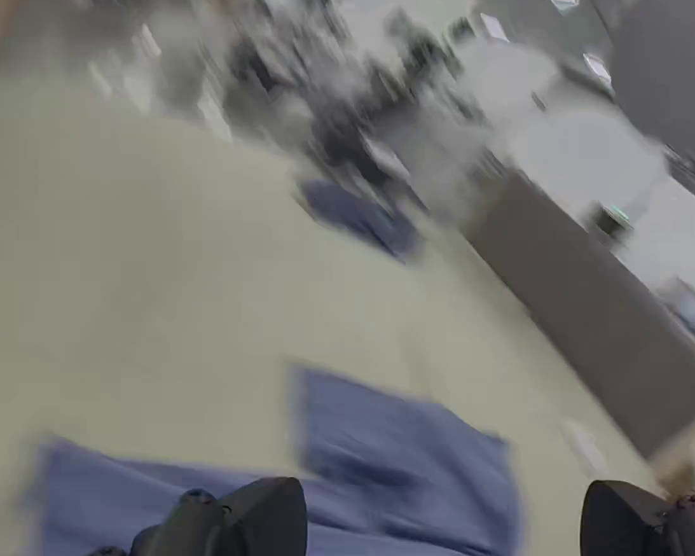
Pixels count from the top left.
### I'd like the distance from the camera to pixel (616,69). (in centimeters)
That's 112.3 cm.

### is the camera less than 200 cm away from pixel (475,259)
Yes

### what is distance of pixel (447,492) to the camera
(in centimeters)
It's 36.0 cm away.

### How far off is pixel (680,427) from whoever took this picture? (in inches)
The camera is 24.5 in from pixel (680,427).

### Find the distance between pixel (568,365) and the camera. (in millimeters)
About 988 mm.

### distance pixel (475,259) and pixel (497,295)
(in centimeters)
They're about 23.5 cm apart.

